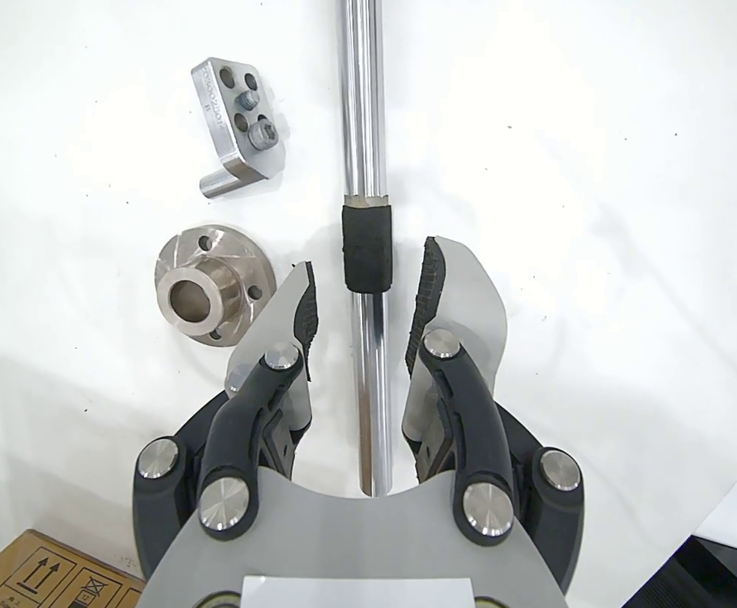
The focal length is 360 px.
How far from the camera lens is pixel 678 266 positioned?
0.13 m

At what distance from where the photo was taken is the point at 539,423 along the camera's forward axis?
165 mm

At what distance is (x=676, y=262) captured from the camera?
0.433ft

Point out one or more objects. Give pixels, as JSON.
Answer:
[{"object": "round flange", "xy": [215, 292]}, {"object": "small printed carton", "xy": [25, 594]}, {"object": "steel rod", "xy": [358, 64]}, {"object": "drilled bracket", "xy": [240, 127]}]

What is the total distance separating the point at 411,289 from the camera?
151 millimetres

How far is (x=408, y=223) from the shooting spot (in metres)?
0.15
